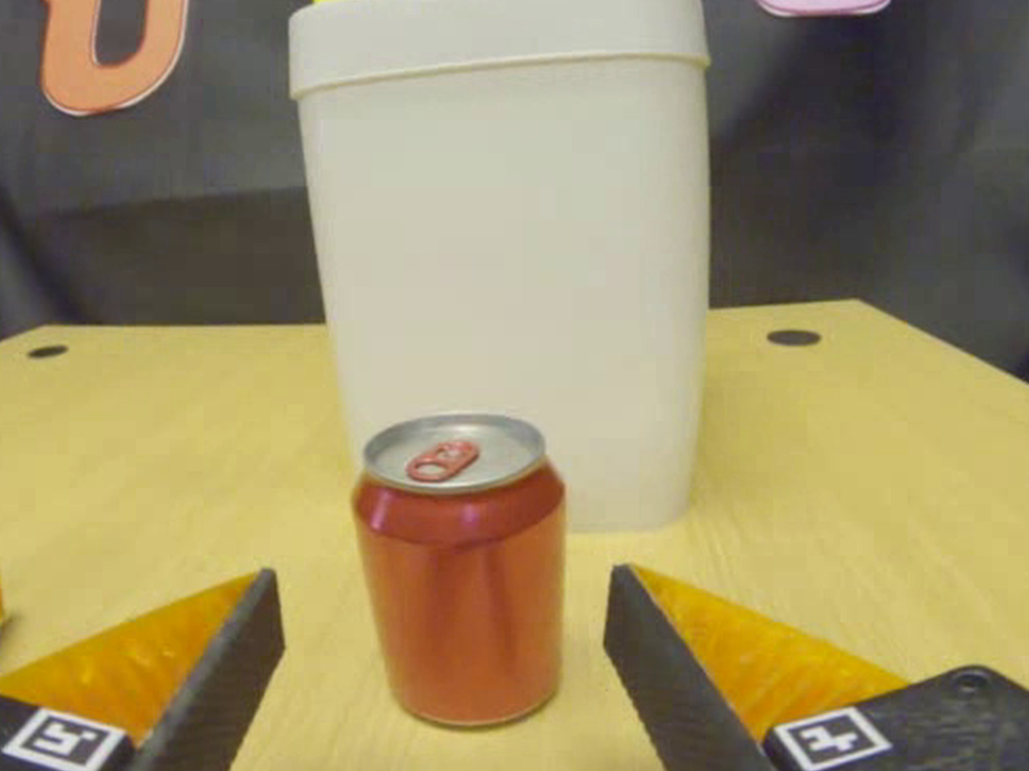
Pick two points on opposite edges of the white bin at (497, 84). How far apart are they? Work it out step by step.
True span ≈ 18.1 cm
Edges: (309, 186), (707, 179)
Apparent span = √((707 - 309)² + (186 - 179)²) = 398 px
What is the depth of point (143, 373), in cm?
65.4
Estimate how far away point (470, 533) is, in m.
0.17
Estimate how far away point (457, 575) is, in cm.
16.5
